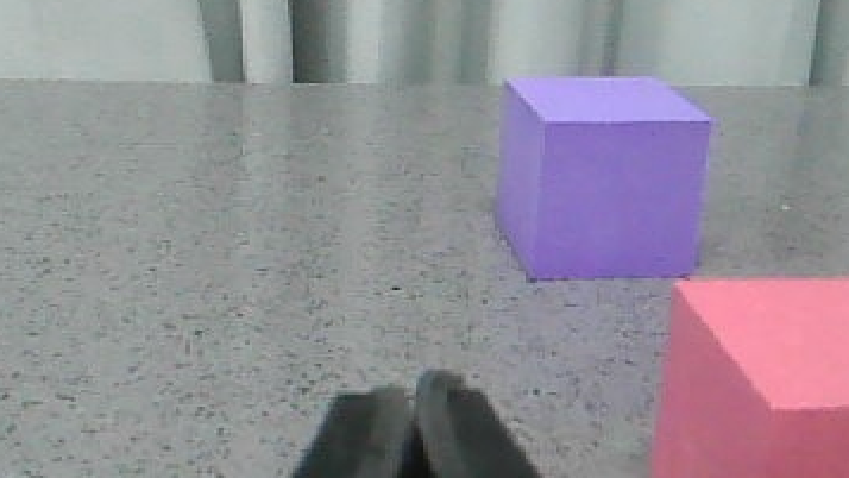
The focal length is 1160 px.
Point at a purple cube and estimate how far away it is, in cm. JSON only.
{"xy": [602, 155], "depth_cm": 40.1}
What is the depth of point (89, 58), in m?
0.643
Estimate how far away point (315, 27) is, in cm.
67.0
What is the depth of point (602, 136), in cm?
39.9
